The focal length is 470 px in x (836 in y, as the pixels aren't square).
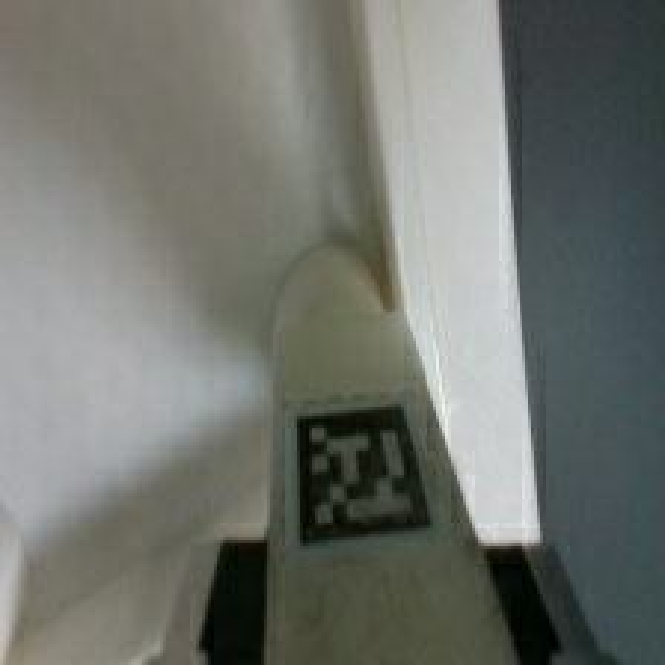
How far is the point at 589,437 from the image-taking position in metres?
0.160

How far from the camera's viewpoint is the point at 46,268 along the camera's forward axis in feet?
0.378

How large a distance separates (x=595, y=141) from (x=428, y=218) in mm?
66

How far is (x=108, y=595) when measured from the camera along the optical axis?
5.30 inches

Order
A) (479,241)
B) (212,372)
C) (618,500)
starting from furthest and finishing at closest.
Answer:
(618,500) → (212,372) → (479,241)

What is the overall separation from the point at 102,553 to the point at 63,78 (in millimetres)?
75

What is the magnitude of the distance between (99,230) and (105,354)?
1.9 cm

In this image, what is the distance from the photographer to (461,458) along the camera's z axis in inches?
4.66

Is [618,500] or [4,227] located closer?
[4,227]

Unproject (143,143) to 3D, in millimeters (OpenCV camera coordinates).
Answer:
(-46, -25, 112)

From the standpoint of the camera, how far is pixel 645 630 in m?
0.185

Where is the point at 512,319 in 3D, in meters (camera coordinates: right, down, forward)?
(0.041, -0.001, 0.111)

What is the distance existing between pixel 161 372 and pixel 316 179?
51 mm

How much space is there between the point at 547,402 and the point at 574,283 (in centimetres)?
2.4

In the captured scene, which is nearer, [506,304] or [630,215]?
[506,304]

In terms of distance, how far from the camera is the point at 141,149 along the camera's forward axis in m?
0.112

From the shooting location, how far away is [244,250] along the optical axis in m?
0.121

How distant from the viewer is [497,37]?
3.77 inches

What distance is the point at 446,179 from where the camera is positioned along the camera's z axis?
102 millimetres

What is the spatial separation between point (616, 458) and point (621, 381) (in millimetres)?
17

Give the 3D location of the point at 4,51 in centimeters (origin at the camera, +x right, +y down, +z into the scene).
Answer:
(-7.3, -3.4, 10.3)

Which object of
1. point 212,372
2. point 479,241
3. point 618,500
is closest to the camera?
point 479,241

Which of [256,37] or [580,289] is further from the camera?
[580,289]
